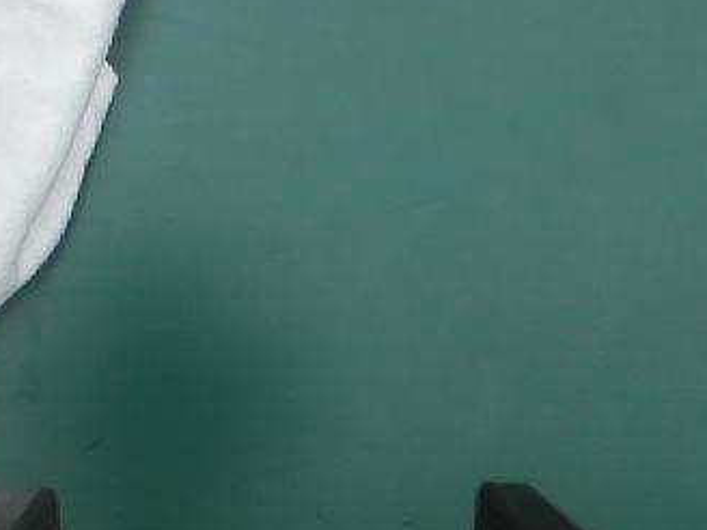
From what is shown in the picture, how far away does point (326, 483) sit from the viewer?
293mm

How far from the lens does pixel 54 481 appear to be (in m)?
0.278

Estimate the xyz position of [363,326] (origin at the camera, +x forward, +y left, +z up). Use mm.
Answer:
(296, -3, -17)

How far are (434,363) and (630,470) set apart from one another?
64 millimetres

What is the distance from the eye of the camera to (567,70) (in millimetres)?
309

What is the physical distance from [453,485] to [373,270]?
6.4cm

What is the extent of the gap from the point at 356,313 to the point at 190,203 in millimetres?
55

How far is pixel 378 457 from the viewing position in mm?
296

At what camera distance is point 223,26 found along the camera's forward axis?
0.290 m

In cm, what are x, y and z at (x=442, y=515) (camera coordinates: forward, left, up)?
(29.9, -2.5, -7.0)

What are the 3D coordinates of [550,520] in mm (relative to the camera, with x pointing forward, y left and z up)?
(109, -20, -26)

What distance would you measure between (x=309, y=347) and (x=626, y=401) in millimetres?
91

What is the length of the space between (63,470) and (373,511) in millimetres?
86

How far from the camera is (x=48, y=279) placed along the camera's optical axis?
27.8 centimetres

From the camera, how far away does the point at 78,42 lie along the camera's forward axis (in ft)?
0.883

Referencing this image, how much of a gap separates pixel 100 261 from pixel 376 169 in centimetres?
8.0

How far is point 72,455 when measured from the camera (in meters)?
0.279

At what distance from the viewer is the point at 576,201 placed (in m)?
0.309
